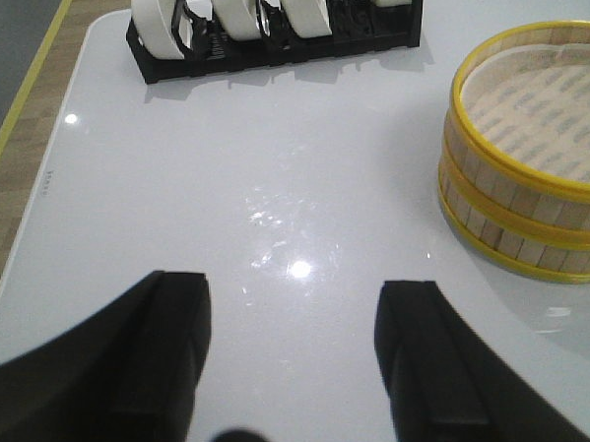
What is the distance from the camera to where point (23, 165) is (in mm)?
1786

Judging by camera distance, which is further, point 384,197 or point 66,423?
point 384,197

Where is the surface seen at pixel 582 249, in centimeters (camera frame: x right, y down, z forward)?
(23.5, 2.3, 40.0)

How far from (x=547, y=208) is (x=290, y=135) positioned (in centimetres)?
31.8

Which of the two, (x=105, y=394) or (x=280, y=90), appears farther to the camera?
(x=280, y=90)

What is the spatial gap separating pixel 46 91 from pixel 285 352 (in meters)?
2.02

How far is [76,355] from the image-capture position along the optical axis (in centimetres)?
7.8

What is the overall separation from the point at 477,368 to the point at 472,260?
16.33 inches

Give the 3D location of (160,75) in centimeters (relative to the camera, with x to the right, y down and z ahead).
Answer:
(-19.6, -21.2, 69.6)

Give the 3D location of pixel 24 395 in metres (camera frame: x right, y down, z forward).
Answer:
(-0.036, 0.023, 0.067)

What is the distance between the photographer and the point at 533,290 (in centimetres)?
44.7

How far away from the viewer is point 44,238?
55.8cm

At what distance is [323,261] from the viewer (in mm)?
494

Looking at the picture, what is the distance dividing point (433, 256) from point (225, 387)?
0.23 meters

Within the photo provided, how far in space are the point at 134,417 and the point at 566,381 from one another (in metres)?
0.42

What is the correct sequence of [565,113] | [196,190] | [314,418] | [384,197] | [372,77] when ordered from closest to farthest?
[314,418] → [565,113] → [384,197] → [196,190] → [372,77]

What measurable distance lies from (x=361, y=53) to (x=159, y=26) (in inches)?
11.07

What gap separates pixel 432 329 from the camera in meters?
0.09

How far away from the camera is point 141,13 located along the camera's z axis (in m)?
0.63

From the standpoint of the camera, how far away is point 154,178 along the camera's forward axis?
59.1 cm

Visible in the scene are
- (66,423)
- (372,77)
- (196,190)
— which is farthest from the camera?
(372,77)

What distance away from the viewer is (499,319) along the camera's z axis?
0.44 metres

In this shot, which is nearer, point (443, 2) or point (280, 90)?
point (280, 90)
